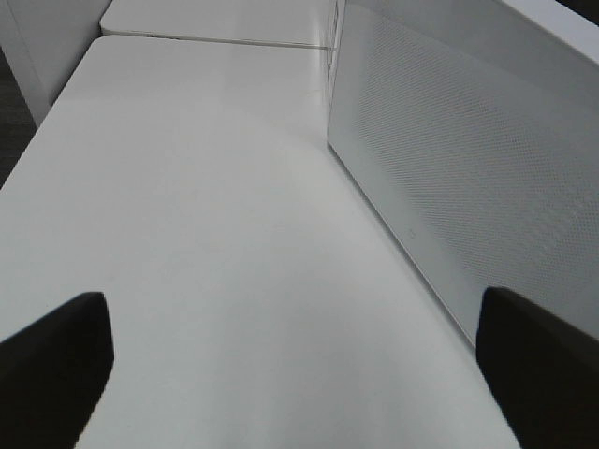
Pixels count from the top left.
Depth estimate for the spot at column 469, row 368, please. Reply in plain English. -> The spot at column 469, row 368 appears at a camera distance of 14.2in.
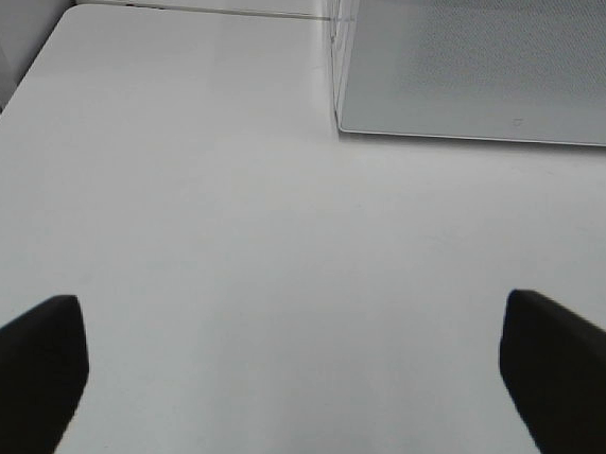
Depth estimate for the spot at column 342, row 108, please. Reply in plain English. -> The spot at column 342, row 108 appears at a camera distance of 18.8in.
